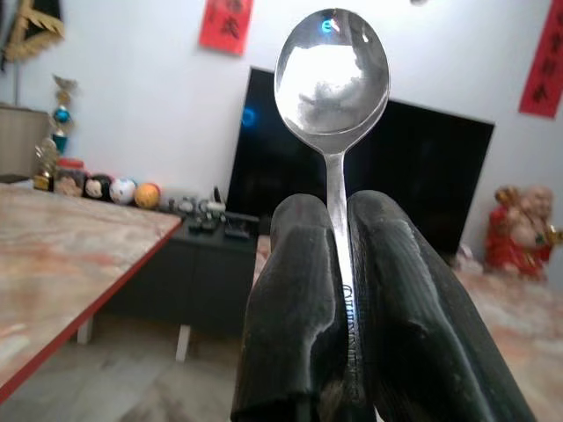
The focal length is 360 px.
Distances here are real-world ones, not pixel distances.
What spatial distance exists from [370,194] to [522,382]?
52.6 cm

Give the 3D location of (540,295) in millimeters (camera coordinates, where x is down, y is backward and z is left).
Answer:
(224, -883, -655)

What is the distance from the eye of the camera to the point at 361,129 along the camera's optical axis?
0.113m

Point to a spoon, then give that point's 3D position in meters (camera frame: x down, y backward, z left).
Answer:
(333, 74), at (-0.043, -0.116, -0.018)

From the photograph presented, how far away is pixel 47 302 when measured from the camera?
1.413 feet

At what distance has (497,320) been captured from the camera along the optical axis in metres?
0.655

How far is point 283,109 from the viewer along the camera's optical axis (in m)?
0.121

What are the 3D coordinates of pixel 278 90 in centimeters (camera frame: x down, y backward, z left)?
(-4.1, -12.5, 0.0)

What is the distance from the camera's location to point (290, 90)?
12.1 cm

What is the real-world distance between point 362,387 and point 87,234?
0.740 meters

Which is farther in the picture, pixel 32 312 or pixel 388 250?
pixel 32 312

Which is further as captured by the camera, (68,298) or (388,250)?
(68,298)

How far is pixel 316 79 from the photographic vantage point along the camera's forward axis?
0.117 meters

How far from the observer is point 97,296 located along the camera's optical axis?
46.8cm

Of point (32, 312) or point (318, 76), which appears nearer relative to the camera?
point (318, 76)

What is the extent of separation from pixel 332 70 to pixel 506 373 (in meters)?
0.094

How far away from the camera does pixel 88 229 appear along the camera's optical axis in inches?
28.68
